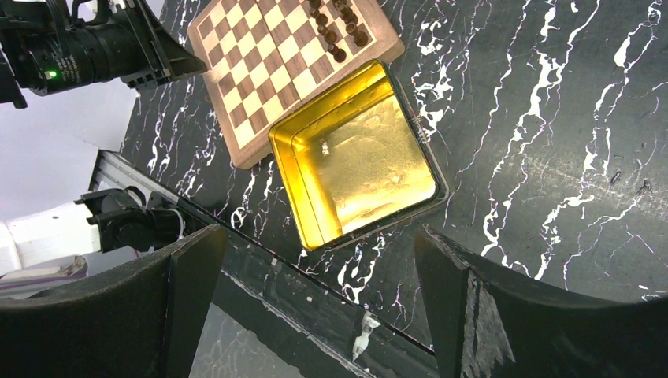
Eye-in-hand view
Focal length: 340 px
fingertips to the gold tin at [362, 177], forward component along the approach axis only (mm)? around 205 millimeters
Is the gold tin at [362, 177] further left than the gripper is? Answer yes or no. no
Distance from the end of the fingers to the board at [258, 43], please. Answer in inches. around 17.2 inches
